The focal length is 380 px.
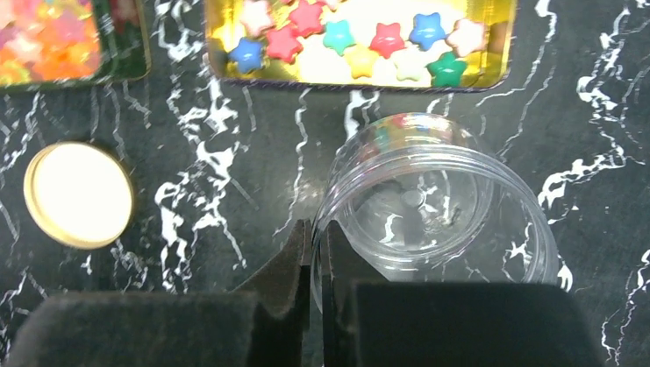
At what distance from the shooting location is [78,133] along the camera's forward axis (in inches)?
11.34

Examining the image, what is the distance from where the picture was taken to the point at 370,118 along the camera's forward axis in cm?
27.0

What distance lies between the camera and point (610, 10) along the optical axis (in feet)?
0.79

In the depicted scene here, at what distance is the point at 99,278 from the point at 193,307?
13.62 inches

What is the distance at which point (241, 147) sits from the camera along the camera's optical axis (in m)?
0.28

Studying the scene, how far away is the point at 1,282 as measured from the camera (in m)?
0.33

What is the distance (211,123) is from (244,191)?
0.185 feet

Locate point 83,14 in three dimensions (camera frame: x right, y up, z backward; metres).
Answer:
(-0.162, 0.114, -0.250)

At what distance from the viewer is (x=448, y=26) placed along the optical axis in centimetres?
23.9

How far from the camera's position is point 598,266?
0.943 feet

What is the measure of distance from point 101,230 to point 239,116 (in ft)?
0.49

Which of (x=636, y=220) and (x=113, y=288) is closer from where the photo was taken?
(x=636, y=220)

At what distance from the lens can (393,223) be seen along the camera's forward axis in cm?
17.4

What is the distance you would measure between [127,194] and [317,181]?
149 mm

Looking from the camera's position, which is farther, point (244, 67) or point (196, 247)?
point (196, 247)

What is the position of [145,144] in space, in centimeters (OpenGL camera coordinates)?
(-13.6, 2.9, -28.6)

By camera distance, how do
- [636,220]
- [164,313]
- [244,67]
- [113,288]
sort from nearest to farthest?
[164,313]
[244,67]
[636,220]
[113,288]

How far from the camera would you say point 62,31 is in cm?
25.3

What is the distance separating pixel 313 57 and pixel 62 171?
0.21 m

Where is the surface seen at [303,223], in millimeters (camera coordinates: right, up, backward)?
(-8, -14, -136)

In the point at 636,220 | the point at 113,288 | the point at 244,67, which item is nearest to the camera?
the point at 244,67

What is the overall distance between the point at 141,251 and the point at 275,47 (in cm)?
19.8

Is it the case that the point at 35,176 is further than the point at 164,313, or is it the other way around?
the point at 35,176
